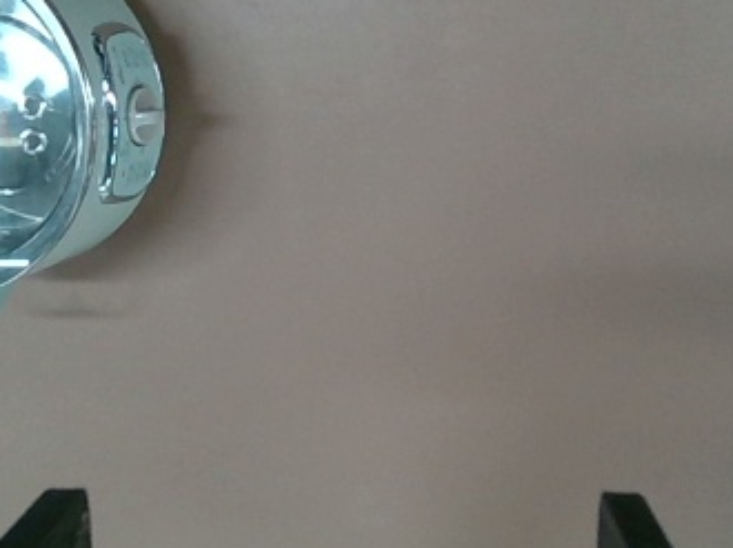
The 3D distance between the spot at (603, 14) and the spot at (683, 435) comes to 0.334m.
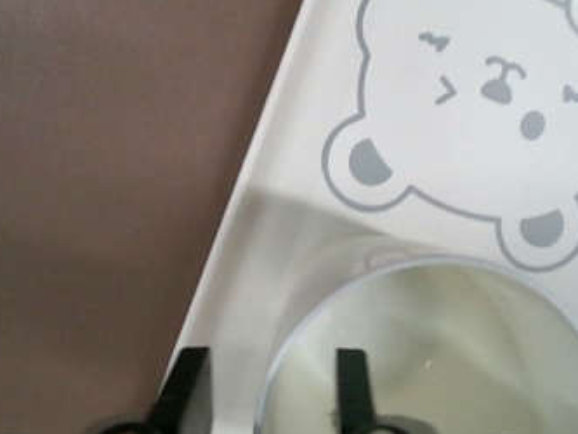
The 3D distance between the spot at (337, 217) and the spot at (339, 249) comes to 0.010m.
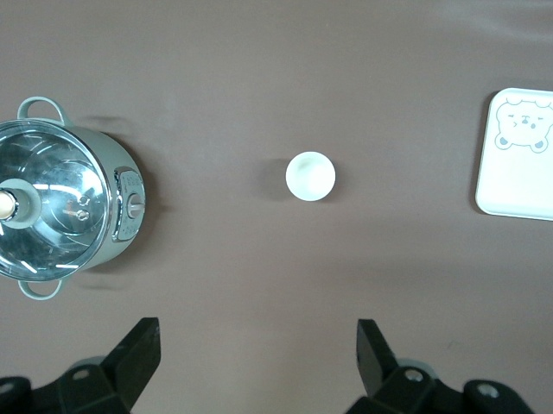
The 3D distance between the spot at (153, 287) and the spot at (149, 86) comes to 0.374m.
